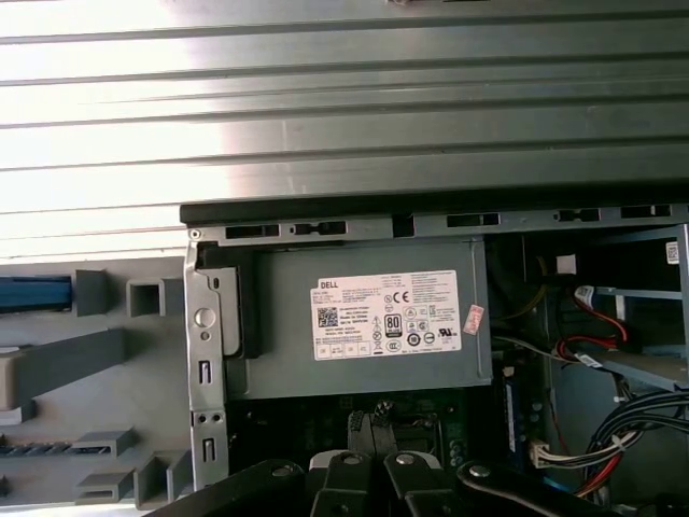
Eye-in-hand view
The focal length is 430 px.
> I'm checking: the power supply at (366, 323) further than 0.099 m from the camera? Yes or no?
yes
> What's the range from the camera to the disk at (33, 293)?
0.293 m
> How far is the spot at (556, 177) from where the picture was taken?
0.385 m
